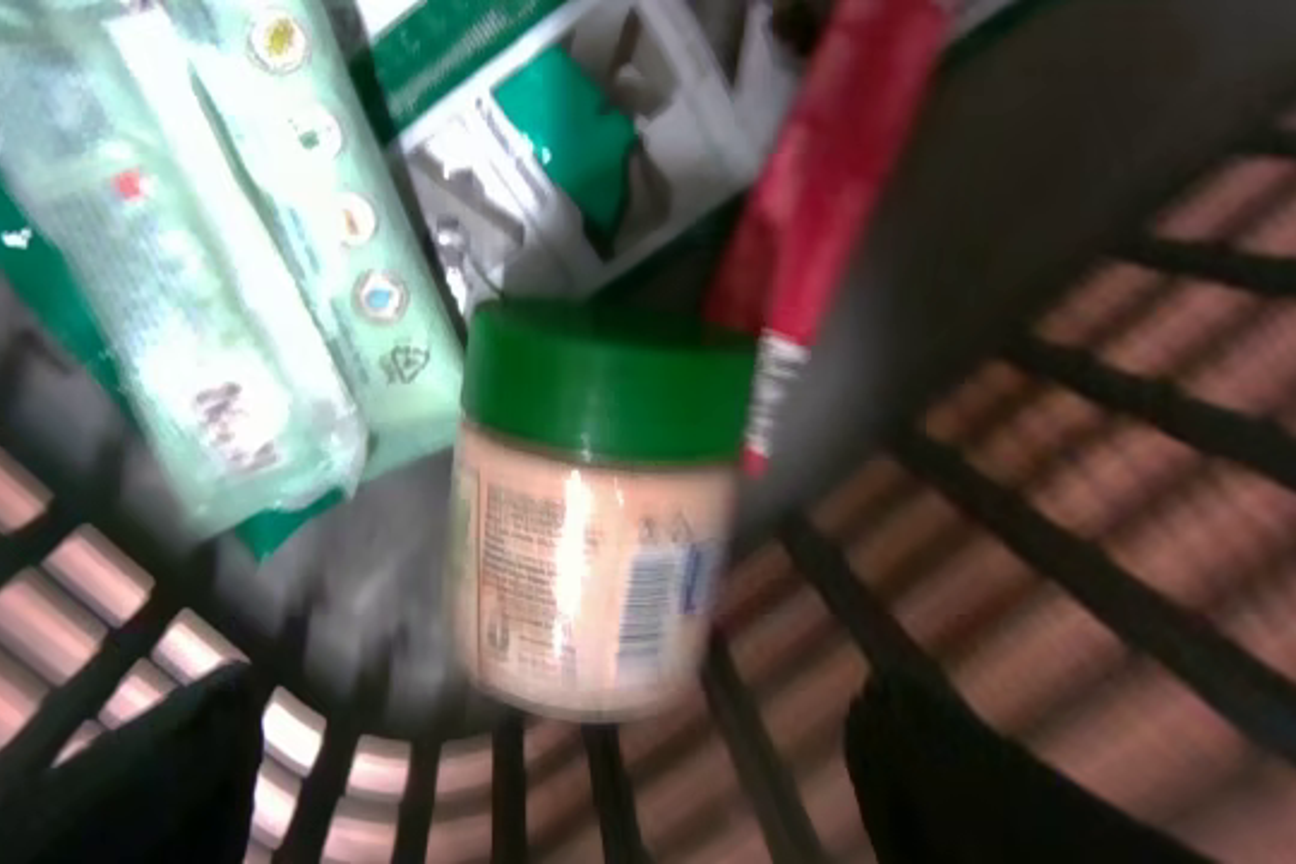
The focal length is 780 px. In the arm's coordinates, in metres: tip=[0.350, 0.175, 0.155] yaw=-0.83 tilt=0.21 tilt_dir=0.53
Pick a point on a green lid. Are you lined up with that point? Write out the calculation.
Green lid: at (615, 385)
Spot straight below the gripper: (528, 516)
Gap right in the picture ≈ 0.016 m
Gap up in the picture ≈ 0.028 m
Picture right, in the arm's axes = (cos(yaw), sin(yaw)) = (cos(-0.83), sin(-0.83)) = (0.675, -0.738)
Picture up, in the arm's axes = (-sin(yaw), cos(yaw)) = (0.738, 0.675)
Move = gap right * picture right + gap up * picture up = 0.016 * (0.675, -0.738) + 0.028 * (0.738, 0.675) = (0.031, 0.007) m
New position = tip + move = (0.350, 0.175) + (0.031, 0.007) = (0.381, 0.182) m
Distance to move = sqrt(0.031^2 + 0.007^2) = 0.032 m
Lined up (within 0.02 m)? 0.032 >= 0.02, so no
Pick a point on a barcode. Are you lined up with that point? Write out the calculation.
Barcode: at (656, 562)
Spot straight below the gripper: (528, 516)
Gap right in the picture ≈ 0.026 m
Gap up in the picture ≈ -0.010 m
Picture right, in the arm's axes = (cos(yaw), sin(yaw)) = (cos(-0.83), sin(-0.83)) = (0.675, -0.738)
Picture up, in the arm's axes = (-sin(yaw), cos(yaw)) = (0.738, 0.675)
Move = gap right * picture right + gap up * picture up = 0.026 * (0.675, -0.738) + (-0.010) * (0.738, 0.675) = (0.010, -0.026) m
New position = tip + move = (0.350, 0.175) + (0.010, -0.026) = (0.360, 0.149) m
Distance to move = sqrt(0.010^2 + (-0.026)^2) = 0.028 m
Lined up (within 0.02 m)? 0.028 >= 0.02, so no
